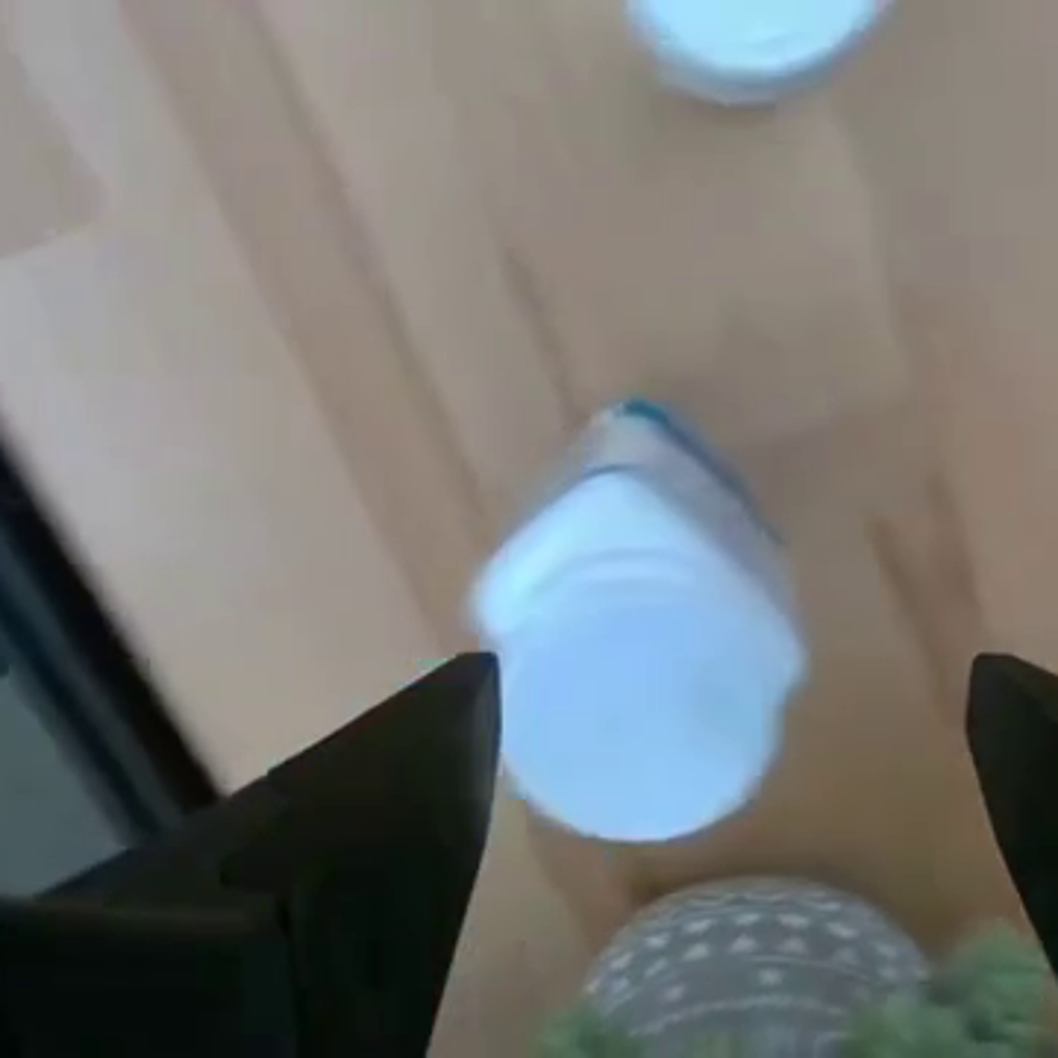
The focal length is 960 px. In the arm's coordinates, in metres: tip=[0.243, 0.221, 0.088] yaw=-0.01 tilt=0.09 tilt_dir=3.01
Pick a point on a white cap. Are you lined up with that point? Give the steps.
White cap: at (742, 48)
Where the gripper would land: (764, 659)
Error right in the picture: about -0.005 m
Error up in the picture: about 0.070 m
Picture right, in the arm's axes = (cos(yaw), sin(yaw)) = (cos(-0.01), sin(-0.01)) = (1.000, -0.010)
Picture up, in the arm's axes = (-sin(yaw), cos(yaw)) = (0.010, 1.000)
Move = error right * picture right + error up * picture up = -0.005 * (1.000, -0.010) + 0.070 * (0.010, 1.000) = (-0.004, 0.070) m
Target = tip + move = (0.243, 0.221) + (-0.004, 0.070) = (0.239, 0.291) m
Distance to move = sqrt((-0.004)^2 + 0.070^2) = 0.070 m
Lined up (within 0.02 m)? 0.070 >= 0.02, so no
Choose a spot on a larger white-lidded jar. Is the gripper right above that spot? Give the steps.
Larger white-lidded jar: at (630, 592)
Where the gripper would land: (764, 659)
Error right in the picture: about -0.016 m
Error up in the picture: about 0.007 m
Picture right, in the arm's axes = (cos(yaw), sin(yaw)) = (cos(-0.01), sin(-0.01)) = (1.000, -0.010)
Picture up, in the arm's axes = (-sin(yaw), cos(yaw)) = (0.010, 1.000)
Move = error right * picture right + error up * picture up = -0.016 * (1.000, -0.010) + 0.007 * (0.010, 1.000) = (-0.016, 0.007) m
Target = tip + move = (0.243, 0.221) + (-0.016, 0.007) = (0.227, 0.228) m
Distance to move = sqrt((-0.016)^2 + 0.007^2) = 0.017 m
Lined up (within 0.02 m)? 0.017 < 0.02, so yes
